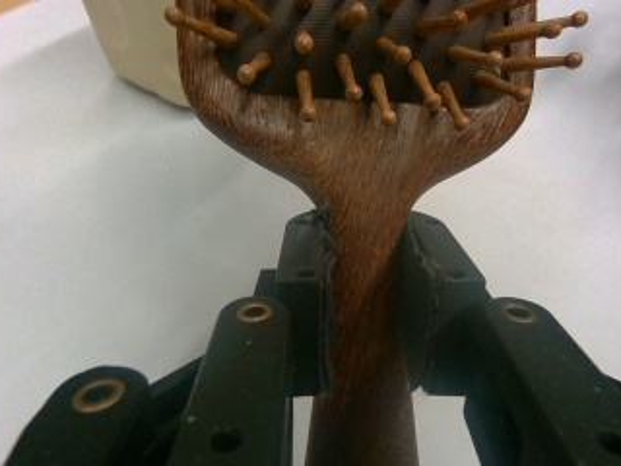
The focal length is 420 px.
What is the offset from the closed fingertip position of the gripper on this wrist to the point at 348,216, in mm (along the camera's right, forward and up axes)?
(-5, -22, 11)

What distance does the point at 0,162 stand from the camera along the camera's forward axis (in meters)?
0.228

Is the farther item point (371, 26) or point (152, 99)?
point (152, 99)

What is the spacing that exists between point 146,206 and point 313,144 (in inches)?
5.97

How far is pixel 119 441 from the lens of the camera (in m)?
0.051

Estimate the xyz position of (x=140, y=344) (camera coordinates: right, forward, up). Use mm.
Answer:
(-70, 176, -46)

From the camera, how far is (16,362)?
0.170 meters

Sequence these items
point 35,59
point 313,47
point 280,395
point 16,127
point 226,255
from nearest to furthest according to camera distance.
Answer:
point 280,395 → point 313,47 → point 226,255 → point 16,127 → point 35,59

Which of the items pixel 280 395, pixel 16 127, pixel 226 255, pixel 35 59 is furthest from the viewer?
pixel 35 59

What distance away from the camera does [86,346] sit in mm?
174

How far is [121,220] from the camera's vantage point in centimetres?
21.0

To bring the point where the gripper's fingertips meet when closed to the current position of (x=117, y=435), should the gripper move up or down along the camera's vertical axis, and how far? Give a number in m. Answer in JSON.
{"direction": "down", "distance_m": 0.017}

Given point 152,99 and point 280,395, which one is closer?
point 280,395

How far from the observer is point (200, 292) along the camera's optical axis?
190 millimetres

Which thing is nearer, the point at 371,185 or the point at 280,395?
the point at 280,395

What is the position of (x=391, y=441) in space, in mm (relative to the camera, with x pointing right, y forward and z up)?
(16, 83, -41)

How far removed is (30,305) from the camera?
183 millimetres

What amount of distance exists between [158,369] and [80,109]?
0.171 m

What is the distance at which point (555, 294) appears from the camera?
19.7 centimetres

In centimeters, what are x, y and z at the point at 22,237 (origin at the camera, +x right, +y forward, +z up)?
(-13.7, 20.3, -0.2)

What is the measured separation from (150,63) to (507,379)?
0.788ft

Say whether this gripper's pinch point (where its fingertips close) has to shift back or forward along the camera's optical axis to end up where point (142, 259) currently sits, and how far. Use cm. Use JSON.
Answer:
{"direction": "forward", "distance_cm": 8.5}

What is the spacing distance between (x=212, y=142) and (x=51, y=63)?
0.434 feet

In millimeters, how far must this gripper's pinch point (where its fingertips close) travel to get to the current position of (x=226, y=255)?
103

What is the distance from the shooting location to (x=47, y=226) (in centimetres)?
20.7

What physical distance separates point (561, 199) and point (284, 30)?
20.6cm

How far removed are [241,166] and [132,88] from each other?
9.7 centimetres
